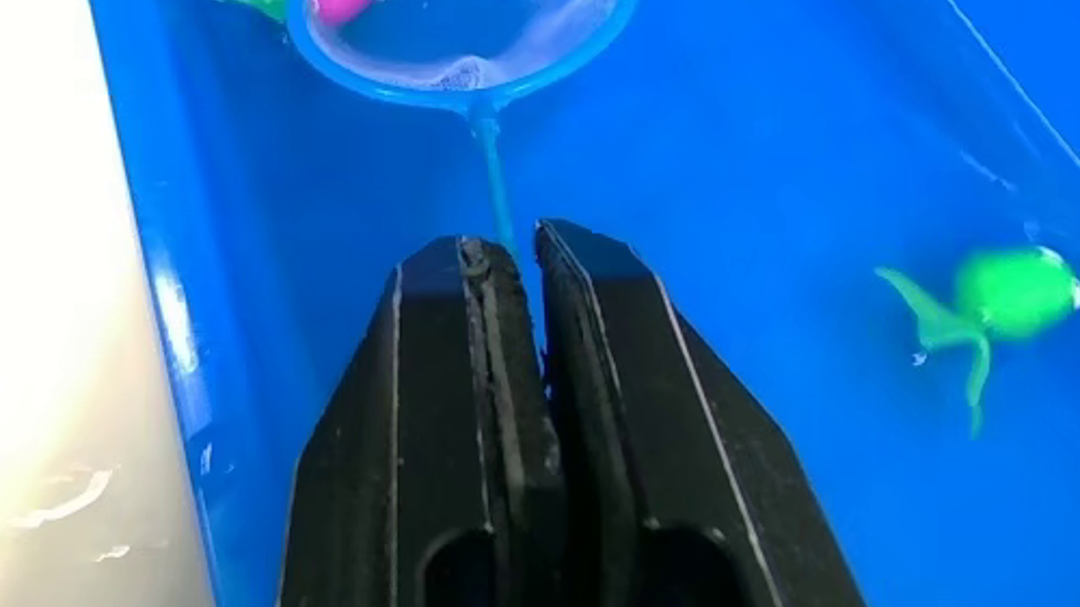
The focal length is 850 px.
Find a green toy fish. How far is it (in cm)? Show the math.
Location: (1018, 294)
Opposite edges: (929, 351), (1068, 269)
Size in pixels = sqrt((1068 - 929)**2 + (351 - 269)**2) = 161 px
True size ~ 3.3 cm
Distance from the camera = focal length * true size / size in pixels = 850 * 3.3 / 161 = 17.4 cm
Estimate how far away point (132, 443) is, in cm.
19.0
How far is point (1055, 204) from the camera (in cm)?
18.9
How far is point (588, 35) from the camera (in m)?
0.167
